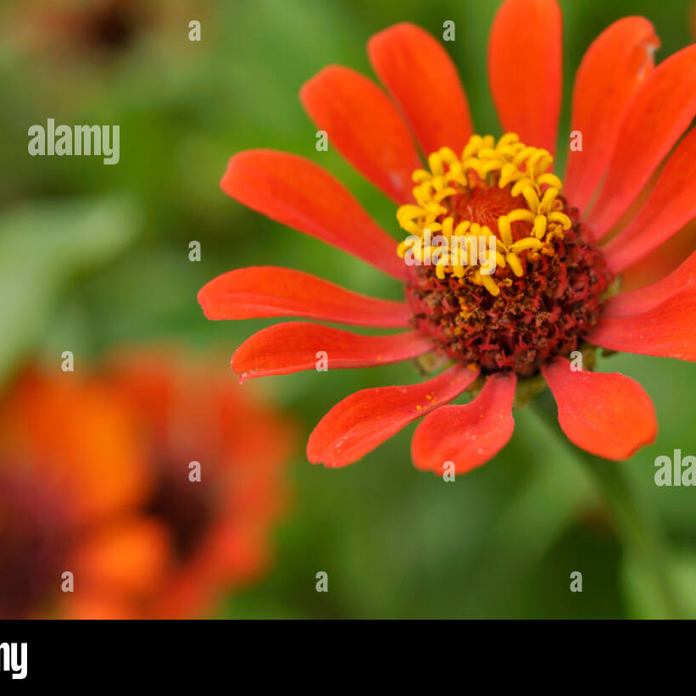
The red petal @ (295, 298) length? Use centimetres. 2.0
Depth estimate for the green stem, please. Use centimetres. 15.4
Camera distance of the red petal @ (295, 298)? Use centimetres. 15.4
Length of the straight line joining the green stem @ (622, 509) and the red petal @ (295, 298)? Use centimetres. 3.7
